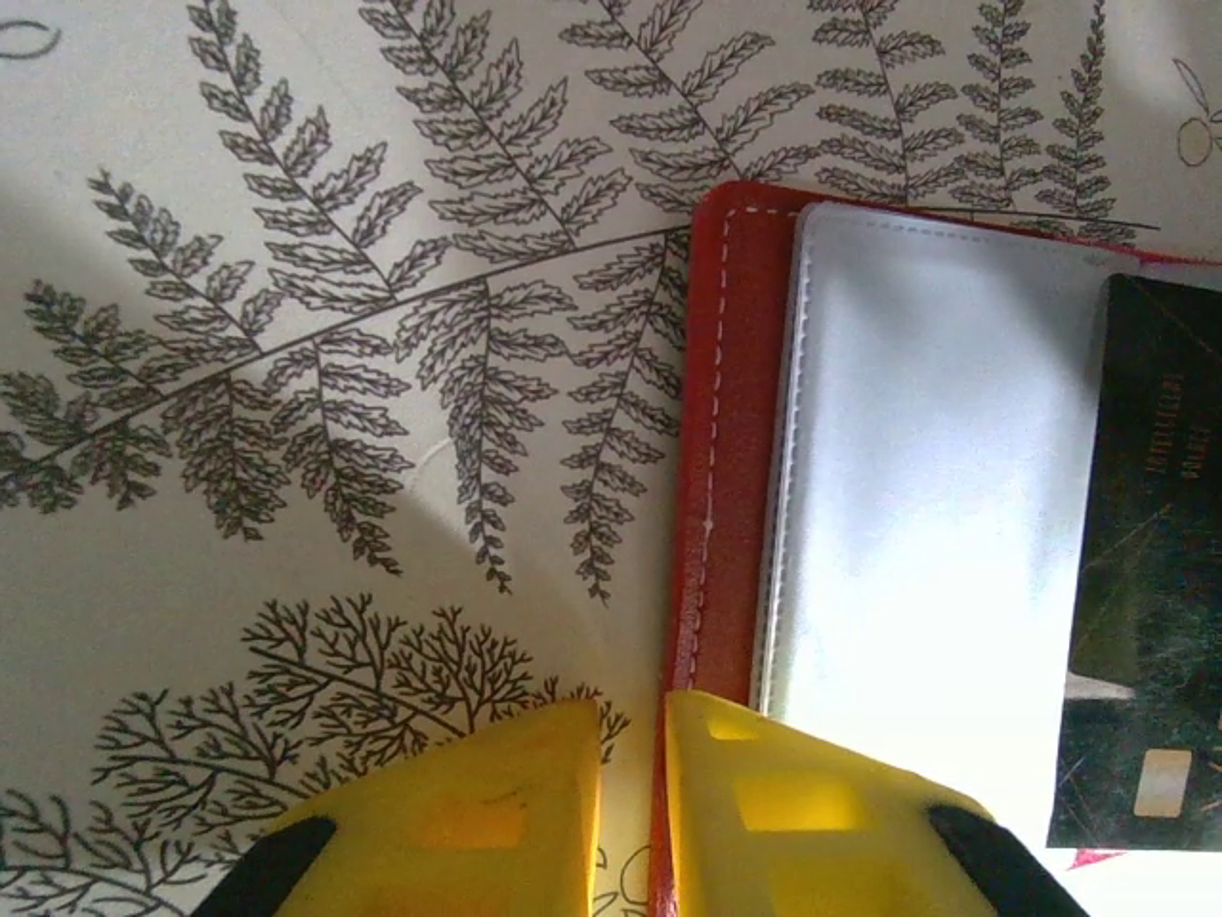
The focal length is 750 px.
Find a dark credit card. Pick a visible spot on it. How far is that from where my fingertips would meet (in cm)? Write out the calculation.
Where the fingertips would meet: at (631, 732), depth ≈ 9.4 cm
Dark credit card: at (1146, 575), depth ≈ 10.8 cm
Forward = object depth − fingertip depth = 10.8 − 9.4 = 1.4 cm
Right of the fingertips ≈ 7.6 cm
Down from the fingertips ≈ -1.7 cm
Distance = √(forward² + right² + down²) = √(1.4² + 7.6² + (-1.7)²) = 7.9 cm
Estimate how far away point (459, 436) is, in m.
0.08
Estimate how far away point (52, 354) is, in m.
0.07
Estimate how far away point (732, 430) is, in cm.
9.2
